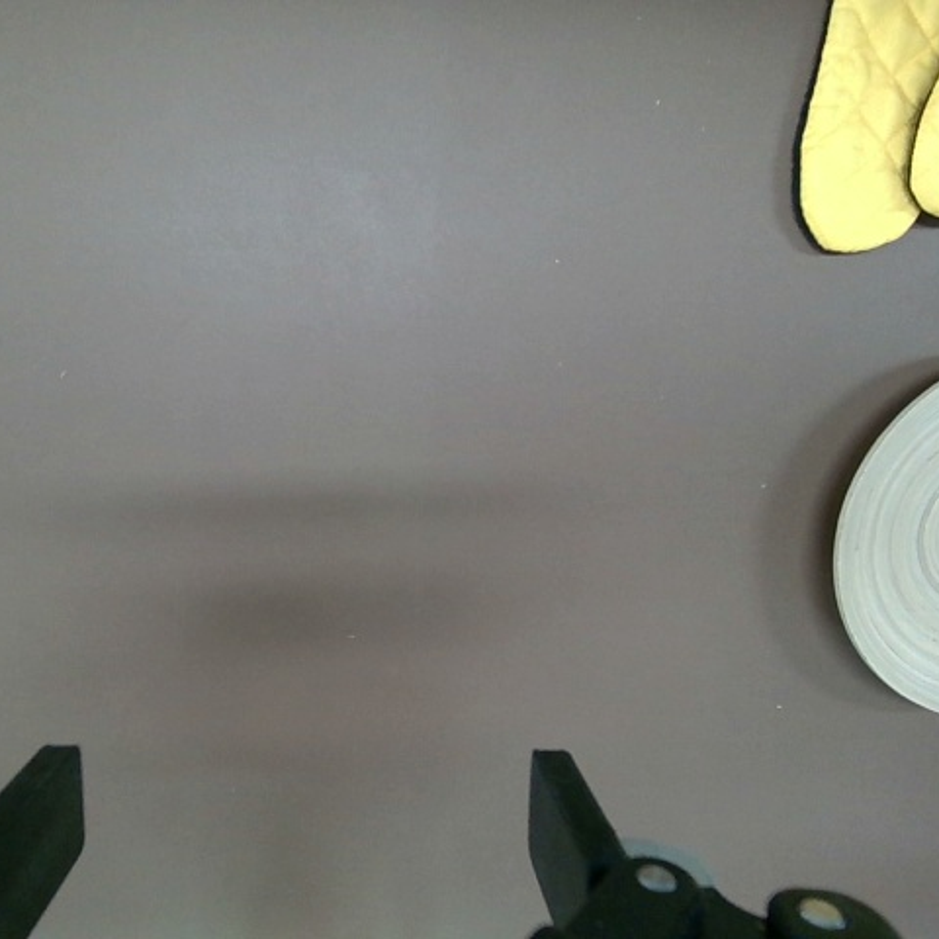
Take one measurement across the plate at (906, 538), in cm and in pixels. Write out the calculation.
Actual size ≈ 22.4 cm
Opposite edges: (905, 411), (905, 695)
Apparent size = 695 - 411 = 284 px
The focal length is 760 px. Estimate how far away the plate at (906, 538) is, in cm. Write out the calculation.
Depth = focal length * actual size / apparent size = 760 * 22.4 / 284 = 59.9 cm
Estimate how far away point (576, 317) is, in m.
0.56
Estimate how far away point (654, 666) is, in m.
0.61
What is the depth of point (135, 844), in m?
0.63
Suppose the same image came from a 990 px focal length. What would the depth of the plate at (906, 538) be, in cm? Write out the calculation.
Depth = focal length * actual size / apparent size = 990 * 22.4 / 284 = 78.1 cm
